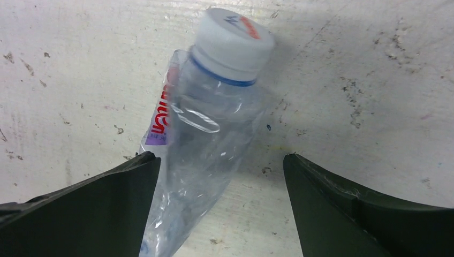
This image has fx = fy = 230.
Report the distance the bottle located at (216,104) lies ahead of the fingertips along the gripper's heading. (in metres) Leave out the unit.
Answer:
0.013
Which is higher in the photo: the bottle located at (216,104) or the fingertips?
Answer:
the bottle located at (216,104)
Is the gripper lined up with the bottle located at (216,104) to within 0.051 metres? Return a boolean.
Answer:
true
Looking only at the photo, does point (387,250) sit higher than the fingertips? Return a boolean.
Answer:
false
